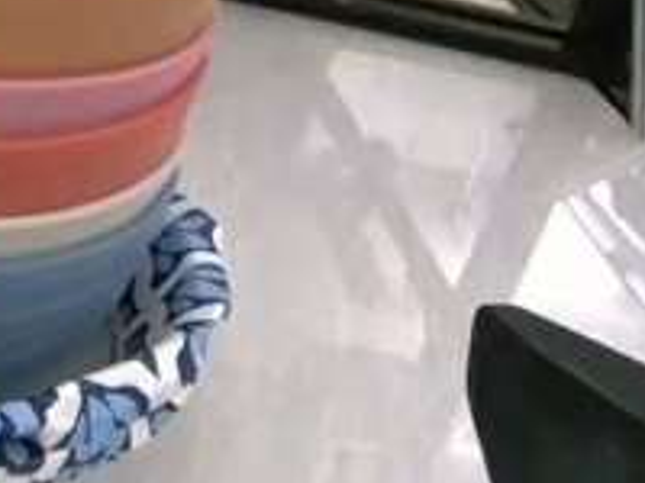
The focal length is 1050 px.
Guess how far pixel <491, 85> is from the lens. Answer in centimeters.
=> About 72.8 centimeters.
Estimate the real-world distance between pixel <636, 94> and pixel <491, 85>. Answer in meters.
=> About 0.092 meters.
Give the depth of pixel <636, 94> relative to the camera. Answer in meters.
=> About 0.731 meters.
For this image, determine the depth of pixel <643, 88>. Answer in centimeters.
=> About 72.7 centimeters.
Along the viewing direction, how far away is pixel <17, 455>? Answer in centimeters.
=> About 22.0 centimeters.
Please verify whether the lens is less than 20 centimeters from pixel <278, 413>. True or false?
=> False.
